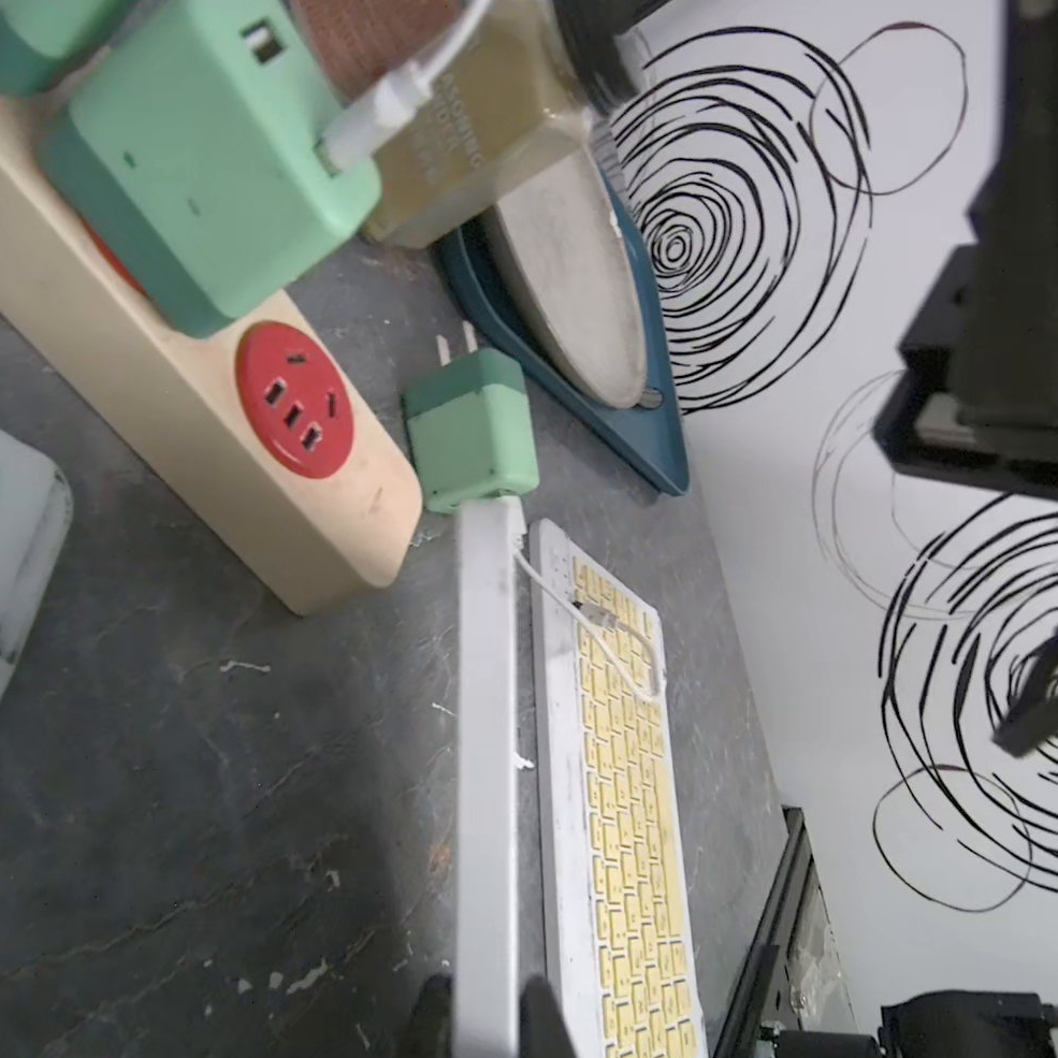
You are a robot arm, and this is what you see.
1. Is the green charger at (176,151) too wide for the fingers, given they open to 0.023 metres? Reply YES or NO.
YES.
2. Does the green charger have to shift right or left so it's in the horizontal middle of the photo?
right
